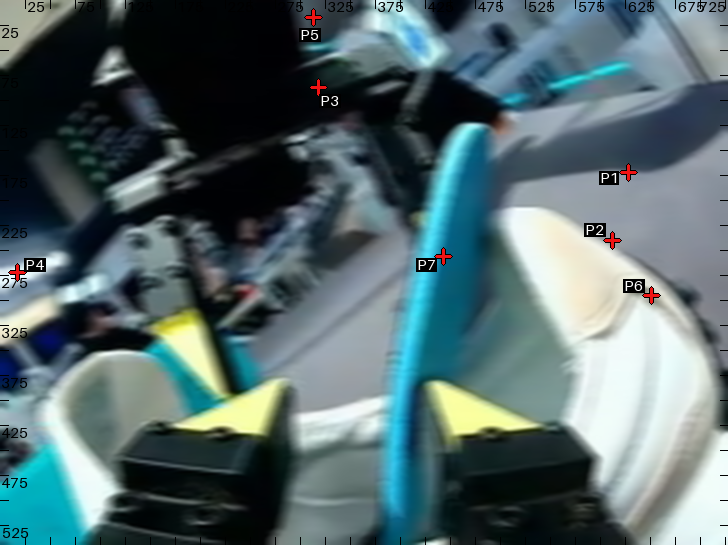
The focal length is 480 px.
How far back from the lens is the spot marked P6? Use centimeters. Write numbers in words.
Eleven centimetres.
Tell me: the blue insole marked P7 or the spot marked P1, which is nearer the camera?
The blue insole marked P7.
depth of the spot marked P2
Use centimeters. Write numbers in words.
Thirty-one centimetres.
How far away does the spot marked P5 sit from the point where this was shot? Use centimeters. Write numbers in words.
Thirty-two centimetres.
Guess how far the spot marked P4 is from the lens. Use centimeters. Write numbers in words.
Four hundred eighty-eight centimetres.
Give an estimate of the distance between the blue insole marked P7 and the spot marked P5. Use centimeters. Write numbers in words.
Twenty-eight centimetres.
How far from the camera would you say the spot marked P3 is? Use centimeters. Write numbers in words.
Nineteen centimetres.
